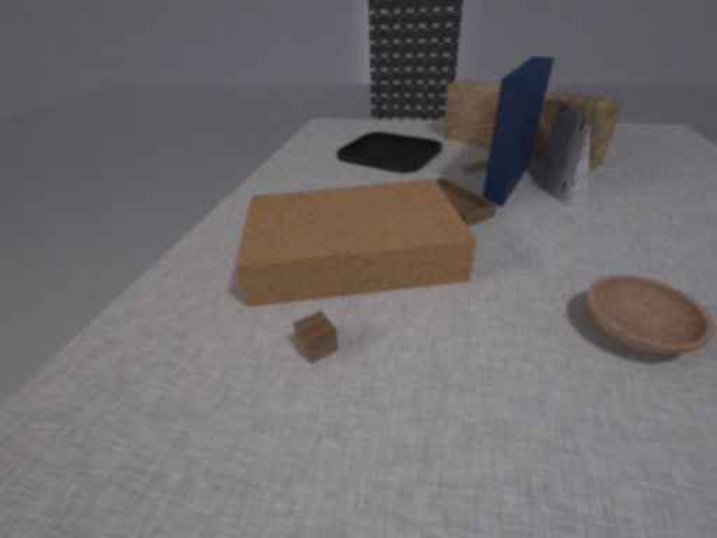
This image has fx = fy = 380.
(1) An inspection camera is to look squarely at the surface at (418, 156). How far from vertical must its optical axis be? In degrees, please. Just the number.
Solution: 6
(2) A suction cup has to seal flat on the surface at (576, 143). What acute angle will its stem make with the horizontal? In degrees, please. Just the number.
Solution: 1
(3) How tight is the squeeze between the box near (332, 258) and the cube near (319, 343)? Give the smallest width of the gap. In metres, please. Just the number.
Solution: 0.04
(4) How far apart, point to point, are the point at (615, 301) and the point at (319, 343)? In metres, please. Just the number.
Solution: 0.25
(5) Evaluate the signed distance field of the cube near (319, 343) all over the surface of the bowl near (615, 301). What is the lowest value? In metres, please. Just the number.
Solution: 0.20
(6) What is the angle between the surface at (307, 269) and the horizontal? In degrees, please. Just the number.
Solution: 90
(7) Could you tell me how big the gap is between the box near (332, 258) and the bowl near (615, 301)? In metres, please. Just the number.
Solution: 0.09
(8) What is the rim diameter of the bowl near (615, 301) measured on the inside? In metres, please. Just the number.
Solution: 0.07
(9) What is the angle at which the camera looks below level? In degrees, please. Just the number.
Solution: 37
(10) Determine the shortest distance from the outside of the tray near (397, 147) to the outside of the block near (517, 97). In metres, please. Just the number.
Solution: 0.11
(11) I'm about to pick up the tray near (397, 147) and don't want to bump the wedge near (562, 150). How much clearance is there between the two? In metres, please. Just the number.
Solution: 0.16
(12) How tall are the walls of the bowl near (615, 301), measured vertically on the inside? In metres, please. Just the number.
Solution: 0.02
